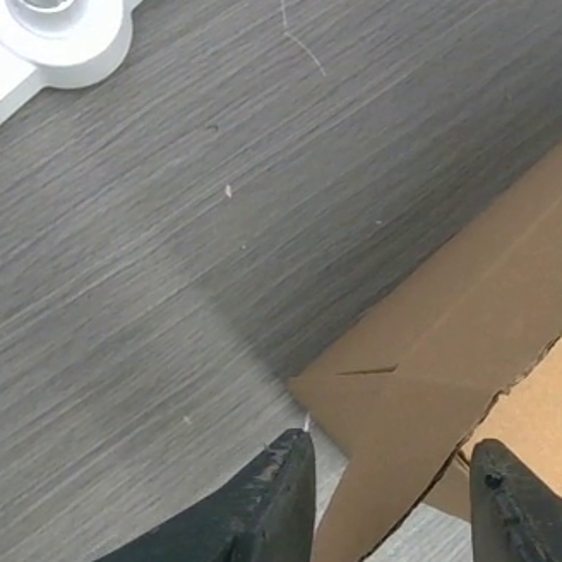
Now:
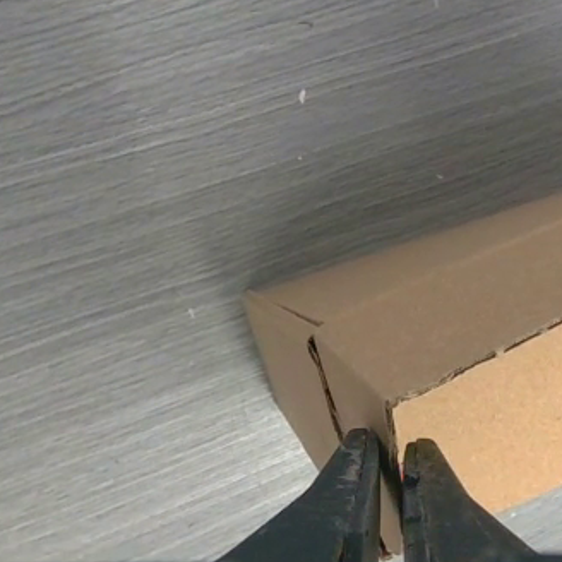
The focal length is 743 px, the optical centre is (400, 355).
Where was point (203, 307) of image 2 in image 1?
[196, 411]
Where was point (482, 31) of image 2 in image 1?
[373, 83]
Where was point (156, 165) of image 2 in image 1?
[114, 294]
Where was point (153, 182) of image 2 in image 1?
[116, 311]
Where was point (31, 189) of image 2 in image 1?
[6, 352]
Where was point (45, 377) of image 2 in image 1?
[67, 524]
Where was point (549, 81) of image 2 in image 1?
[450, 106]
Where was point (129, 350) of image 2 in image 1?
[138, 473]
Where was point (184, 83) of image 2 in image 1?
[118, 213]
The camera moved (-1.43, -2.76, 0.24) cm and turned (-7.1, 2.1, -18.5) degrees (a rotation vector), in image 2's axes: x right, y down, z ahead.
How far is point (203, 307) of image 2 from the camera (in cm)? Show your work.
Match in image 1: (196, 411)
Lens distortion: small
Corrected for the turn = (196, 411) rotated by (7.1, -2.1, 18.5) degrees = (173, 247)
Disparity in y = 247 - 307 = -60 px
Pixels from centre = 247 - 355 = -108 px
Depth = (focal length * move down - pixels from centre * move ahead) / disparity = (743 * (-2.76) - (-108) * 0.24) / (-60) = (-2050.68 - (-25.92)) / (-60) = -2024.76 / (-60) = 33.7 cm
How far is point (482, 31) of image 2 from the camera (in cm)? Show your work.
Match in image 1: (373, 83)
Lens distortion: small
Corrected for the turn = (373, 83) rotated by (7.1, -2.1, 18.5) degrees = (452, -24)
Disparity in y = -24 - 31 = -55 px
Pixels from centre = -24 - 355 = -379 px
Depth = (focal length * move down - pixels from centre * move ahead) / disparity = (743 * (-2.76) - (-379) * 0.24) / (-55) = (-2050.68 - (-90.96)) / (-55) = -1959.72 / (-55) = 35.6 cm
